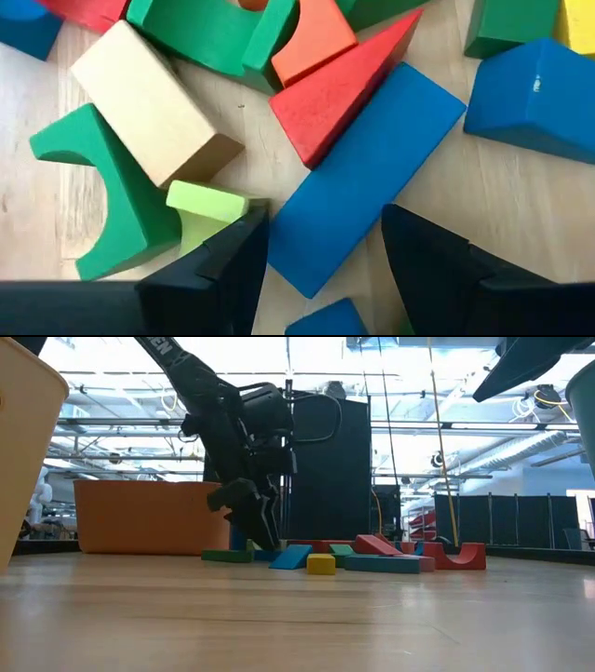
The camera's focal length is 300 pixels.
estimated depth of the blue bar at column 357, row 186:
0.11 meters.
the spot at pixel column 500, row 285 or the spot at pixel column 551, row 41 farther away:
The spot at pixel column 551, row 41.
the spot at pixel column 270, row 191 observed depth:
0.13 meters.
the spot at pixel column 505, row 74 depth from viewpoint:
0.11 meters.
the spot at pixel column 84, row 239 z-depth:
0.14 meters.
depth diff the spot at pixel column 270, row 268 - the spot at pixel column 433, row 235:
0.05 meters.
